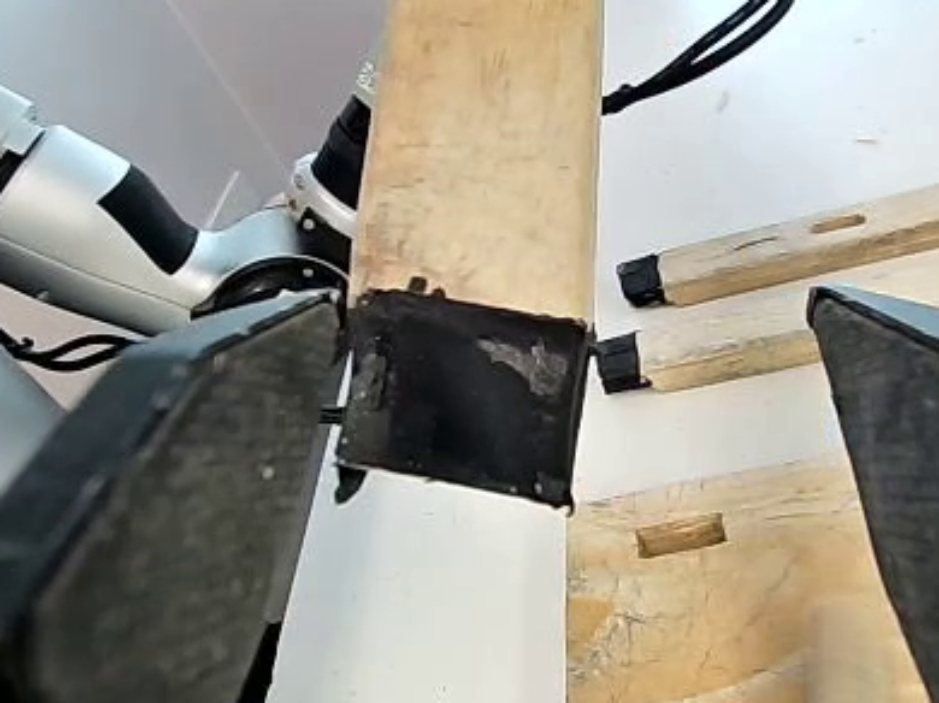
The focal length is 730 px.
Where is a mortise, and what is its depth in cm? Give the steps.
Position in the image: (684, 535)
Opposite edges: (639, 544), (724, 527)
Size in pixels = √((724 − 639)² + (544 − 527)²) = 87 px
Real size ≈ 3.7 cm
Distance = focal length × real size ÷ size in pixels = 730 × 3.7 ÷ 87 = 31.0 cm
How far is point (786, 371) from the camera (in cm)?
38.5
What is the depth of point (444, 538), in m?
0.38
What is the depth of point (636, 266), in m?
0.46
